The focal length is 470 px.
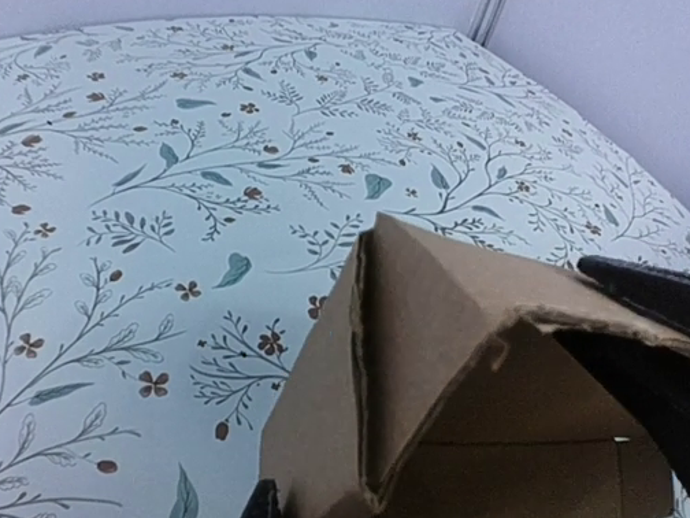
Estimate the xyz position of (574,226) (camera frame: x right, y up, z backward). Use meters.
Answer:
(0.198, 0.027, -0.371)

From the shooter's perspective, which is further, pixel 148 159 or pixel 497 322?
pixel 148 159

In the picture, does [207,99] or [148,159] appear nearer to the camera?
[148,159]

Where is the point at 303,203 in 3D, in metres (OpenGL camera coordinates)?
(-0.026, 0.035, -0.291)

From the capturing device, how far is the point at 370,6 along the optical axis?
624 mm

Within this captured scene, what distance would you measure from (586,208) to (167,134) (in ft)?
1.207

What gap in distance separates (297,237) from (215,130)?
119 millimetres

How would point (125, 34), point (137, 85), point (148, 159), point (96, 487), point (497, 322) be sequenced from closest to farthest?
point (497, 322) → point (96, 487) → point (148, 159) → point (137, 85) → point (125, 34)

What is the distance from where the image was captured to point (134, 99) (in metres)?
0.331

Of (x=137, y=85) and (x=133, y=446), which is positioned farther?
(x=137, y=85)

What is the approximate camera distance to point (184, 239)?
0.804 ft

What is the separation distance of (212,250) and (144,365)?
7.9 cm

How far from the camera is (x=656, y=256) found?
386mm

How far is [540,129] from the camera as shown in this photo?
50.6 cm

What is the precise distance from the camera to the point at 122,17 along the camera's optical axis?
17.35 inches

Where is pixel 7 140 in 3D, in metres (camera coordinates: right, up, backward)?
(-0.235, 0.084, -0.261)

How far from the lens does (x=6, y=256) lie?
201mm

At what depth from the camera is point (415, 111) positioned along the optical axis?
0.436 m

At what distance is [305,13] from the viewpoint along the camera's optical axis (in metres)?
0.575

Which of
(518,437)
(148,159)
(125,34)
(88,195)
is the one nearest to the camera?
(518,437)

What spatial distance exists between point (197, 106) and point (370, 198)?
0.520ft

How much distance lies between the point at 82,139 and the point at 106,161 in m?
0.033

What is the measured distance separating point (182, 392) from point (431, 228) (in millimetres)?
193
